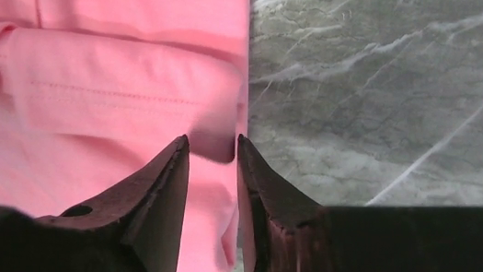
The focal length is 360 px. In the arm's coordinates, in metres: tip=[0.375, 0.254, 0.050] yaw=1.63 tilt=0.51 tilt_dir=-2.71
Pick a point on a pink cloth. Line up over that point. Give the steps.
Pink cloth: pixel (85, 13)
Going straight down, the gripper lands at: (218, 131)
Offset right in the picture ≈ -0.064 m
Offset up in the picture ≈ 0.048 m
Picture right, in the arm's axes = (cos(yaw), sin(yaw)) = (cos(1.63), sin(1.63)) = (-0.059, 0.998)
Picture up, in the arm's axes = (-sin(yaw), cos(yaw)) = (-0.998, -0.059)
Move = offset right × picture right + offset up × picture up = -0.064 × (-0.059, 0.998) + 0.048 × (-0.998, -0.059) = (-0.044, -0.067) m
New position = tip + move = (0.375, 0.254) + (-0.044, -0.067) = (0.331, 0.187) m
Distance to move = √((-0.044)² + (-0.067)²) = 0.080 m
Lined up already (within 0.02 m)? 0.080 ≥ 0.02, so no
